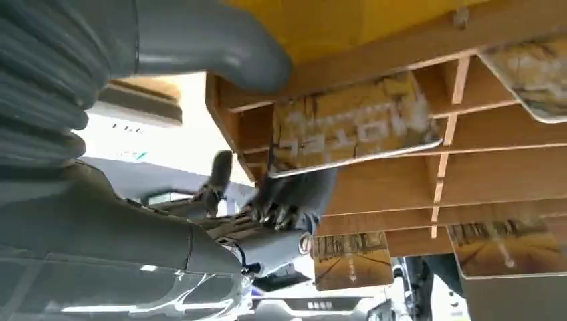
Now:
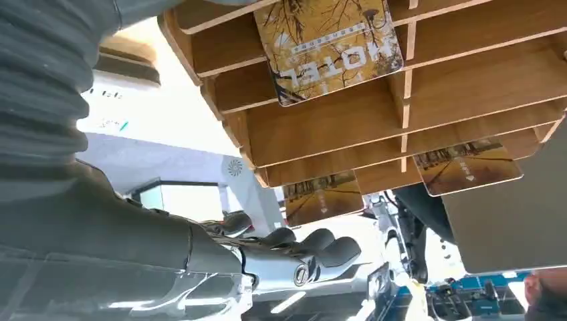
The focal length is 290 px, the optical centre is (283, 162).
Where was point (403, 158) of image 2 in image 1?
[434, 226]
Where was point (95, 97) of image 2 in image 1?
[116, 131]
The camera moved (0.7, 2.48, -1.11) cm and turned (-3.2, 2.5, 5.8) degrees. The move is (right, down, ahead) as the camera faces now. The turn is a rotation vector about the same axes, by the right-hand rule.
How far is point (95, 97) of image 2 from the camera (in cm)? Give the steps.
In image 1: (116, 131)
Lens distortion: small
With the camera's turn undone = (116, 131) rotated by (3.2, -2.5, -5.8) degrees = (94, 132)
Disparity in y = 132 - 97 = 35 px
Pixels from centre = 132 - 162 = -30 px
Depth = (focal length × move down - pixels from centre × move ahead) / disparity = (290 × 2.48 - (-30) × (-1.11)) / 35 = (719.2 - 33.3) / 35 = 685.9 / 35 = 19.6 cm
